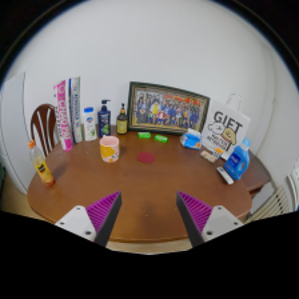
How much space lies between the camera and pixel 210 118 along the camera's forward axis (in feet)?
2.388

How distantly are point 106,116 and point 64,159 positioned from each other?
343 mm

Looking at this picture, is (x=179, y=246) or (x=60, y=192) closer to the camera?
(x=60, y=192)

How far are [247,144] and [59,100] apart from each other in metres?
1.005

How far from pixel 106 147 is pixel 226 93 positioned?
107.1 centimetres

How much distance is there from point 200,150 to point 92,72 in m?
0.974

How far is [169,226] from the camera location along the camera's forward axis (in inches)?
12.79

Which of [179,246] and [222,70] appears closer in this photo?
[222,70]

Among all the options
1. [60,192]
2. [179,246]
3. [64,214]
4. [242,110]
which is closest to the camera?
[64,214]

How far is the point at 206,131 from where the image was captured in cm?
78.1

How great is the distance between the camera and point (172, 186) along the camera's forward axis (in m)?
0.479

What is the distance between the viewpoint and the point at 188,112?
2.727ft

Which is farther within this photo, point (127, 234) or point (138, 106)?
point (138, 106)

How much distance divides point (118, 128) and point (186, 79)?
62.5cm

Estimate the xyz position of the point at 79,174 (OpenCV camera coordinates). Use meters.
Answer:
(-0.318, 0.114, 0.445)

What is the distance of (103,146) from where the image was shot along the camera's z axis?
19.18 inches

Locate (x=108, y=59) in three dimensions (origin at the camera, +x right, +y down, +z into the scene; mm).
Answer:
(-297, -641, 605)

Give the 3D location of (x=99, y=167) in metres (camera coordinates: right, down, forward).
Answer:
(-0.238, 0.087, 0.506)

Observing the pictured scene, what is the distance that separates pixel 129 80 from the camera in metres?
0.721

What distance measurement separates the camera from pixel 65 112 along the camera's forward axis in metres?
0.452

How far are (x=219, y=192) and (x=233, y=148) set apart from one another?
354 millimetres

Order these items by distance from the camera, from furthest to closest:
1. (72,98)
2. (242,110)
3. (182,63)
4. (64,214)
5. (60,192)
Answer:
(242,110) → (182,63) → (72,98) → (60,192) → (64,214)

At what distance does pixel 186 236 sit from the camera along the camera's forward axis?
296 mm
